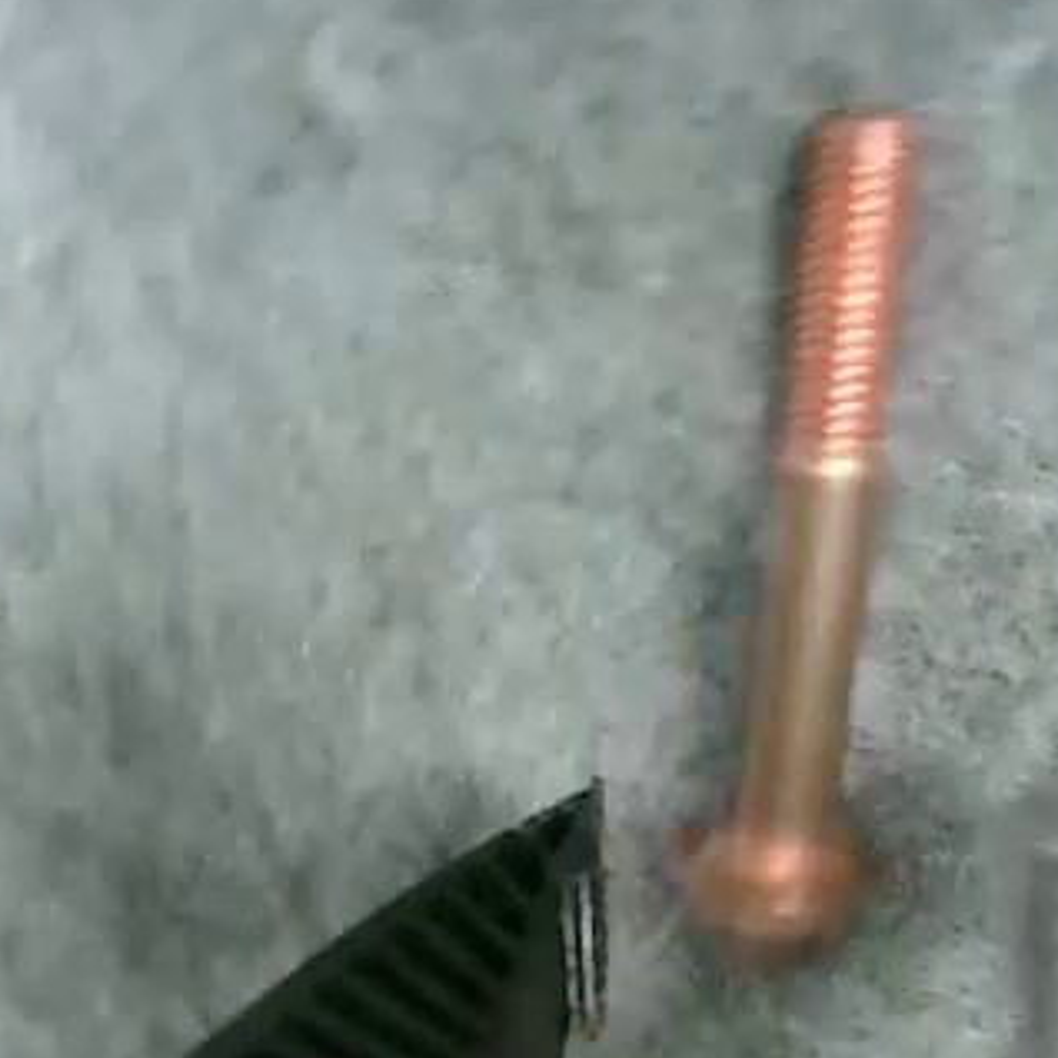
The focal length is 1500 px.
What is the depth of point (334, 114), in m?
0.13
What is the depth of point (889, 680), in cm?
14.4
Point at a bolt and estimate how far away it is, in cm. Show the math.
Location: (816, 533)
Endpoints: (768, 954), (834, 115)
Size in the image = sqrt((834 - 768)**2 + (954 - 115)**2) = 842 px
True size ~ 7.6 cm
Depth = focal length * true size / size in the image = 1500 * 7.6 / 842 = 13.5 cm
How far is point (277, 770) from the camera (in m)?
0.16
